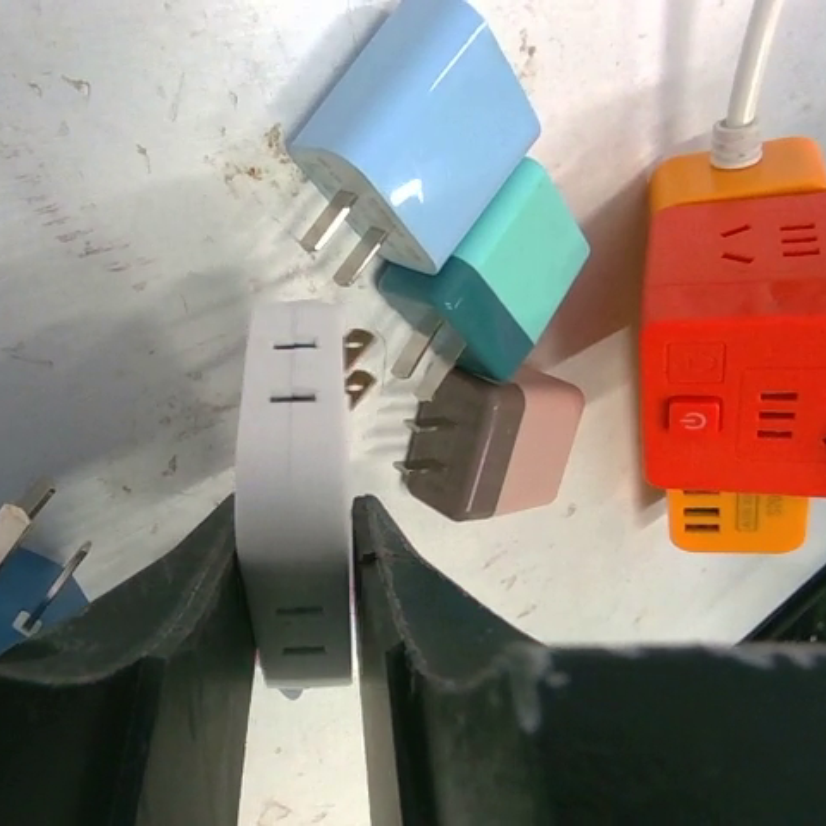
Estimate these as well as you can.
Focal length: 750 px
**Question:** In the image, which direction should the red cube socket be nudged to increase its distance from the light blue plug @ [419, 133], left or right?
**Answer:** right

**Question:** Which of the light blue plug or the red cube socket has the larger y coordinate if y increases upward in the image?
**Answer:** the light blue plug

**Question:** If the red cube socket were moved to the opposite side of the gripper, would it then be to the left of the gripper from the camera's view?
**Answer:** yes

